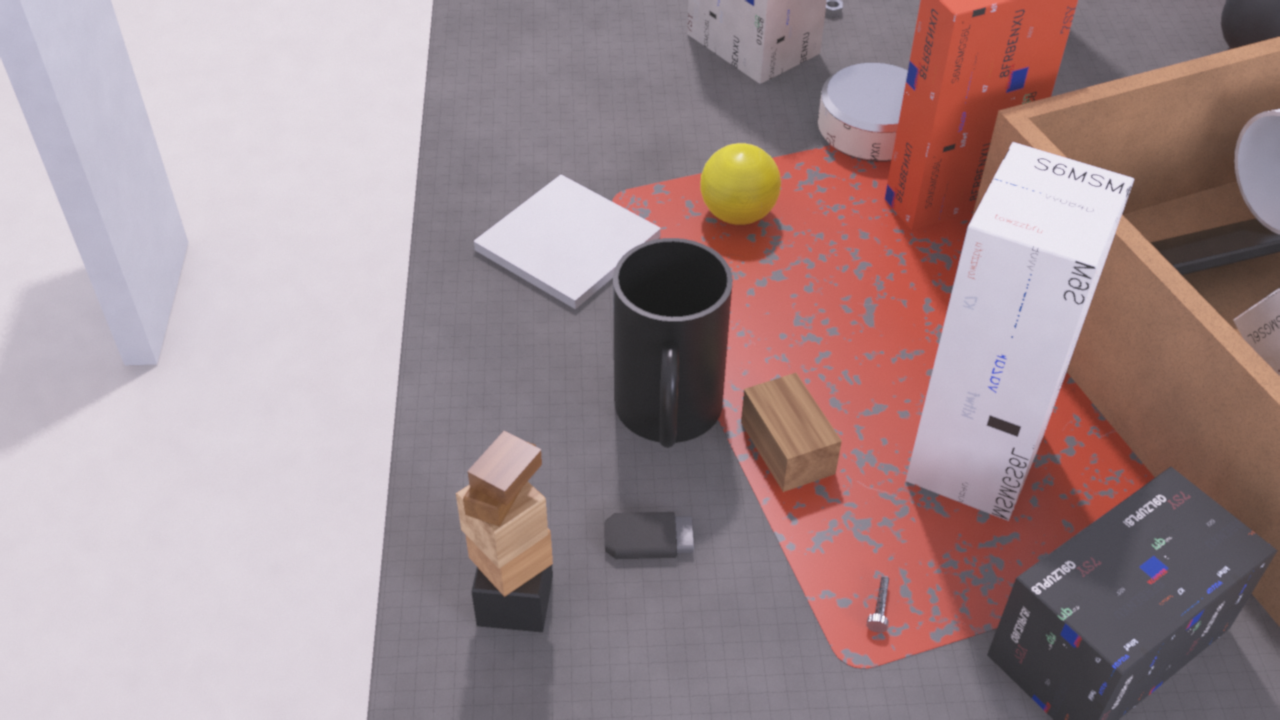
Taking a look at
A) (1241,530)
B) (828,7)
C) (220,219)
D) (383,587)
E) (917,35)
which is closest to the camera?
(1241,530)

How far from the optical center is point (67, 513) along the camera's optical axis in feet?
5.784

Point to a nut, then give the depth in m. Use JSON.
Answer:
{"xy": [833, 8], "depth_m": 1.147}

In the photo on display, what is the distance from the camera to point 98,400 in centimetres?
189.5

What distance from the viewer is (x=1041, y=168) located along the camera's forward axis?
69.6cm

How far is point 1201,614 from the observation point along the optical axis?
2.207ft

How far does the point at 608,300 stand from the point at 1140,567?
38.9cm

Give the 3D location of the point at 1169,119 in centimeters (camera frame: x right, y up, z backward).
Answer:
(35.9, 16.3, -92.2)

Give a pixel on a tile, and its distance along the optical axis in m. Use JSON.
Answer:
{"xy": [565, 240], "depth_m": 0.947}

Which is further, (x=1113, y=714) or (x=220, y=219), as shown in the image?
(x=220, y=219)

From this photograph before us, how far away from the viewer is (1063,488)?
814 mm

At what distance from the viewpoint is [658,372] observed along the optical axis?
789 mm

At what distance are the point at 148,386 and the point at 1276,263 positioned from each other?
4.907 ft

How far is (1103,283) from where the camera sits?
815 millimetres

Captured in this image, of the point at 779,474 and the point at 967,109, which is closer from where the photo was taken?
the point at 779,474

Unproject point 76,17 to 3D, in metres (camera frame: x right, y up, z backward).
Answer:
(-0.692, 0.421, -1.667)

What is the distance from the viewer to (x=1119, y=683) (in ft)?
2.140

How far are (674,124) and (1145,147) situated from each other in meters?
0.344

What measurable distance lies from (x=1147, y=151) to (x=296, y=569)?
3.840 ft
